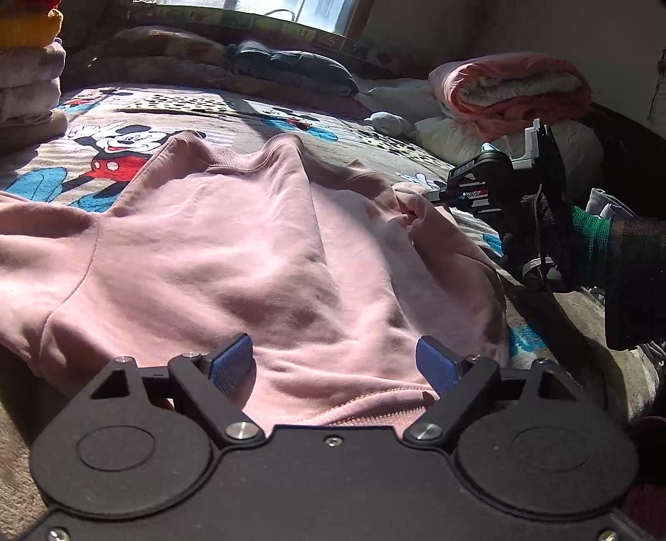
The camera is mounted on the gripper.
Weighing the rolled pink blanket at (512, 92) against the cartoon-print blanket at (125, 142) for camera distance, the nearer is the cartoon-print blanket.
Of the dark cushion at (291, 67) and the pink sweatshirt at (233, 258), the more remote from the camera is the dark cushion.
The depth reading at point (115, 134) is 13.7 inches.
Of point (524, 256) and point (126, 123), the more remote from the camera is point (126, 123).
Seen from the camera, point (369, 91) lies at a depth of 48.7 inches.
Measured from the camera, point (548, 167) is 9.9 inches away.
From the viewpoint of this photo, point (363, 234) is 11.0 inches away.
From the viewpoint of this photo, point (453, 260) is 9.9 inches away.
